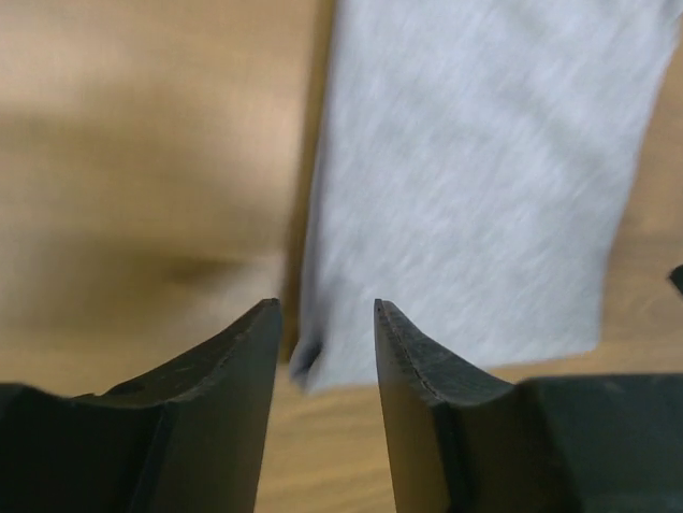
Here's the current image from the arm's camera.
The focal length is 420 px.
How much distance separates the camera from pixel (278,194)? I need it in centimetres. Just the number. 17.3
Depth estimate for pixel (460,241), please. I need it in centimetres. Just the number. 22.7
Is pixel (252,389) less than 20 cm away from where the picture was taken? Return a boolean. true
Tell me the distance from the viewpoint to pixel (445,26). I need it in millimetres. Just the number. 187
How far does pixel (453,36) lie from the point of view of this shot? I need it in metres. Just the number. 0.190
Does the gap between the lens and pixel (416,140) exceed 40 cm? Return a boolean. false
